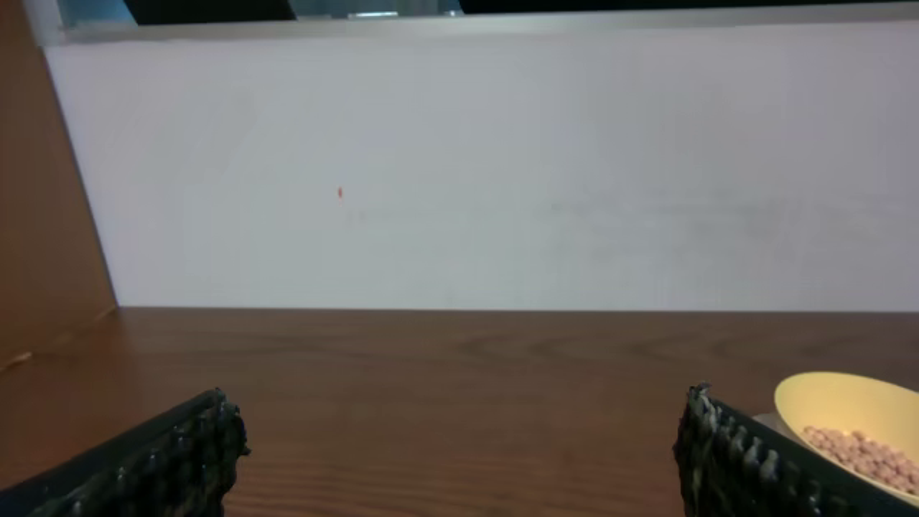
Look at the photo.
How far is the pale yellow bowl at x=847, y=402 displaced sideways from the gripper fingers? Give it in millimeters. 277 mm right
how far ahead of the gripper tips is the pale yellow bowl at x=847, y=402 along its axis
Give it in millimeters. 183 mm
